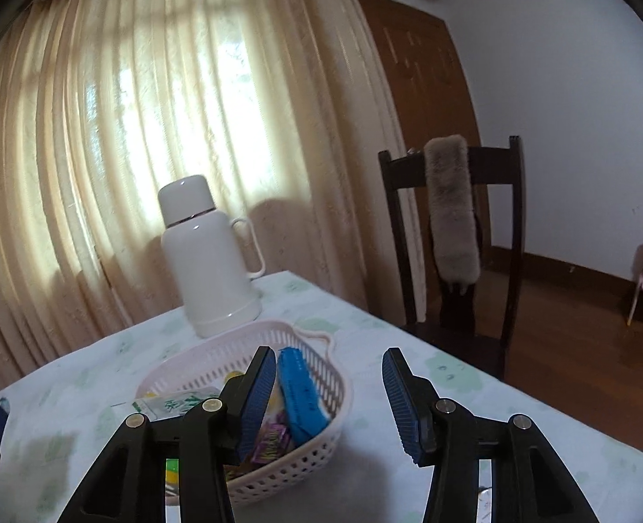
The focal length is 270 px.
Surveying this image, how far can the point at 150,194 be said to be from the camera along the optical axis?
2.594 ft

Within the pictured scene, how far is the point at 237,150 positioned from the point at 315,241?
1.562ft

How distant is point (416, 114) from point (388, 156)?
925mm

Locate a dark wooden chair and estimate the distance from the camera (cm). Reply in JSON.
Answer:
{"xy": [458, 314], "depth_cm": 69.8}

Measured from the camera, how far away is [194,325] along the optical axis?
1.317 ft

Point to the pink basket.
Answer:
(322,451)

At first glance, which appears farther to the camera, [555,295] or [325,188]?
[555,295]

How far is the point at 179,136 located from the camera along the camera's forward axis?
77.7 centimetres

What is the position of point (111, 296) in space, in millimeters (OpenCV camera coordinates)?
(-763, 111, 758)

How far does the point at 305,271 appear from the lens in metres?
1.136

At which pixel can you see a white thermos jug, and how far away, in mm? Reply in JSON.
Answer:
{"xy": [209, 256], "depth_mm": 369}

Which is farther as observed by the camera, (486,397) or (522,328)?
(522,328)

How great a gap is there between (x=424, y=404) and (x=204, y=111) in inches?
40.05

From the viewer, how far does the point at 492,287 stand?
5.496 ft

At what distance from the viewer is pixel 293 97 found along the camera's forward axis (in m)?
0.927

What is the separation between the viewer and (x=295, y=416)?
142 mm

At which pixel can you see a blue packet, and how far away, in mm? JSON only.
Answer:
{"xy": [300, 398], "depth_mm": 157}

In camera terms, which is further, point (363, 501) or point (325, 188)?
point (325, 188)

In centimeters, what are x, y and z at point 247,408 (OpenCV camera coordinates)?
(-2.4, 4.7, 7.6)

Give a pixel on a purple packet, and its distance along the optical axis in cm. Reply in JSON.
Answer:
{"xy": [270, 442], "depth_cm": 14.4}

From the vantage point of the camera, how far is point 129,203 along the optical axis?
761 millimetres

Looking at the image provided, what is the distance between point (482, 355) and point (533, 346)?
33.05 inches
